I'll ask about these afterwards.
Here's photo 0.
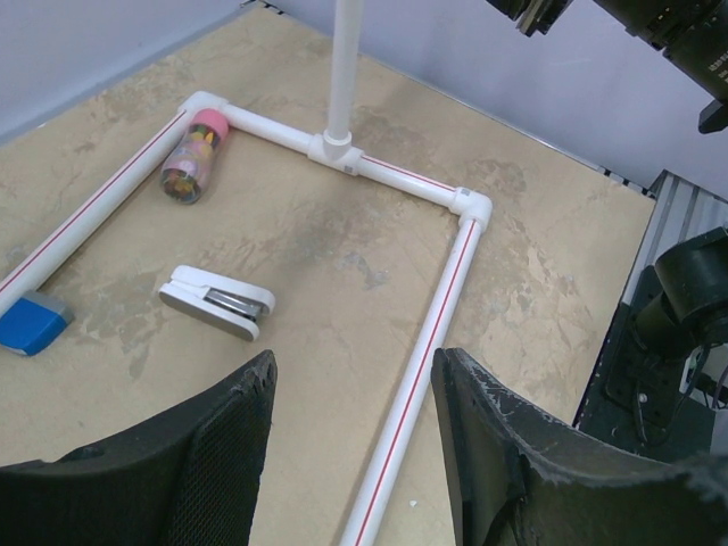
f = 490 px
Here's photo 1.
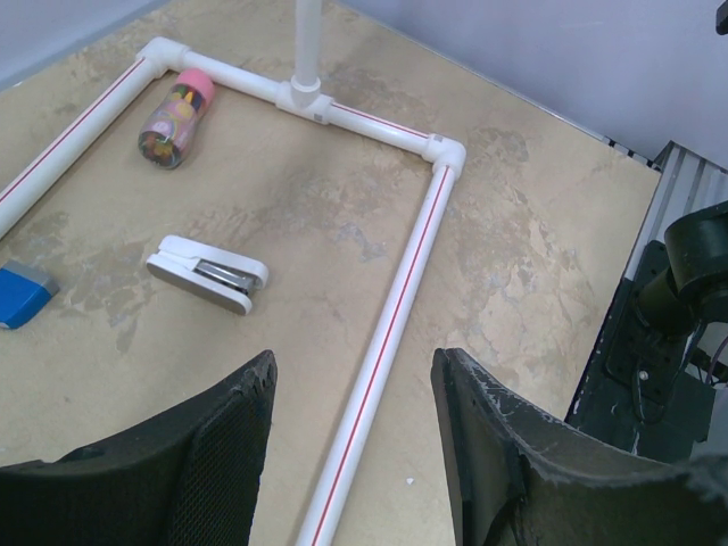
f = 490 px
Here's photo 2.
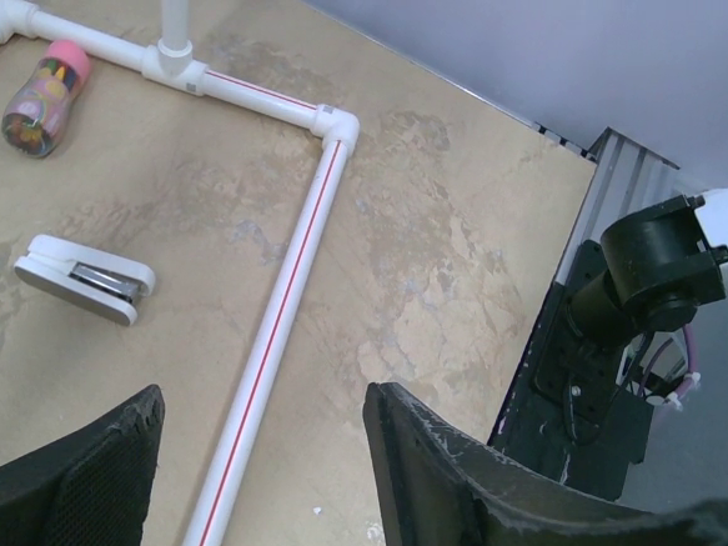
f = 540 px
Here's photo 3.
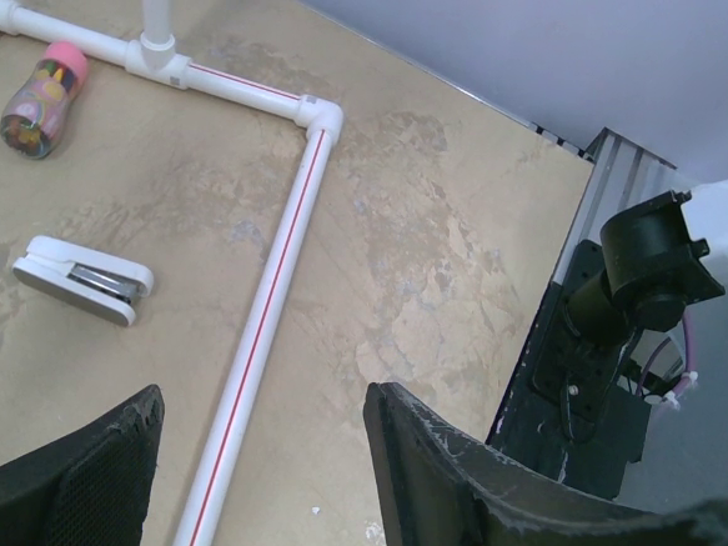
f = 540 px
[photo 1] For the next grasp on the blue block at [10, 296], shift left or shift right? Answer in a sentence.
Relative to the gripper, the blue block at [10, 296] is on the left.

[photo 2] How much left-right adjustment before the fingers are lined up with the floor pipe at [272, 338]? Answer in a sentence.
The lateral shift required before the jaws line up with the floor pipe at [272, 338] is 1.8 centimeters left.

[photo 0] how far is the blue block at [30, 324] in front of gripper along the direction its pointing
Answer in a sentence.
Only counting the approach direction, the blue block at [30, 324] is forward of the fingertip plane by 17.5 centimeters.

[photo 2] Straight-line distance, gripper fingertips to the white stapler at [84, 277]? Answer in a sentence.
The separation between the fingertips and the white stapler at [84, 277] measures 32.5 centimeters.

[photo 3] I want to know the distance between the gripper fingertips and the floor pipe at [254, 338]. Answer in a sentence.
Distance from the claw tips to the floor pipe at [254, 338] is estimated at 29.8 centimeters.

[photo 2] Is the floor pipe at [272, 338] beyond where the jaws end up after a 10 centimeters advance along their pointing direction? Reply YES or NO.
YES.

